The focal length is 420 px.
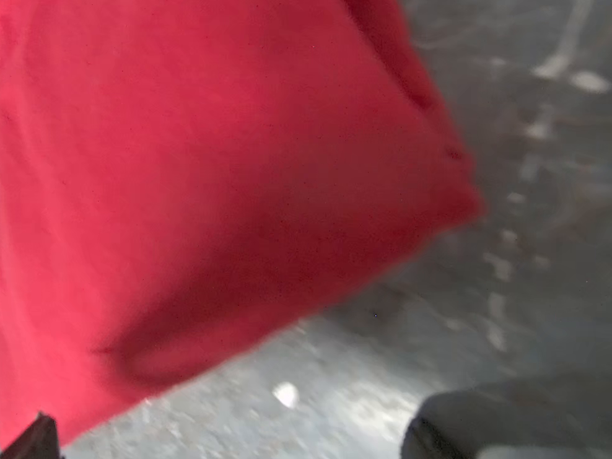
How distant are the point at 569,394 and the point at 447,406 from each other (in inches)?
0.89

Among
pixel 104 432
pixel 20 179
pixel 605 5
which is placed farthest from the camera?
pixel 104 432

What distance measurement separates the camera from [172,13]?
9.3 cm

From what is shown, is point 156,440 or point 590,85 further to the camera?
point 156,440

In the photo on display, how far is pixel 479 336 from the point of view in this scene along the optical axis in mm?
94

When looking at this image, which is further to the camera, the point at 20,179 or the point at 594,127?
the point at 20,179

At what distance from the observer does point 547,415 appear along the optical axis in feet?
0.30

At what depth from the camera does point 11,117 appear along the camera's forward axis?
148mm

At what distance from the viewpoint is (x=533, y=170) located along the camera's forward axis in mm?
85

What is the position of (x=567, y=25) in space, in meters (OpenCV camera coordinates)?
(0.044, -0.034, 0.079)

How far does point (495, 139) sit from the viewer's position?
87mm

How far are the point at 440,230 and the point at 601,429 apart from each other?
0.04m

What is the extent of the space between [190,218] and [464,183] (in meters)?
0.06

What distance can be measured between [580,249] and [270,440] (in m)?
0.09

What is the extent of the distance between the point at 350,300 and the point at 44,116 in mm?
114

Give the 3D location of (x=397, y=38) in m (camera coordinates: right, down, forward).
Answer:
(0.019, -0.039, 0.091)

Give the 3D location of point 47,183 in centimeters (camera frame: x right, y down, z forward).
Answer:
(-9.4, -1.5, 13.7)

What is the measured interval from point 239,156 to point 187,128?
0.01 meters

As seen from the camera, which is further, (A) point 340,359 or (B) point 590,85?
(A) point 340,359

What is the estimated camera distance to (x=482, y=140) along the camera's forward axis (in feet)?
0.29

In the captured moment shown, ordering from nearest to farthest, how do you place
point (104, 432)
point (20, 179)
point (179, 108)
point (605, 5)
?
point (605, 5)
point (179, 108)
point (20, 179)
point (104, 432)

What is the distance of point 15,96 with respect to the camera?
0.14 metres

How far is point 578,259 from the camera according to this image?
0.08m
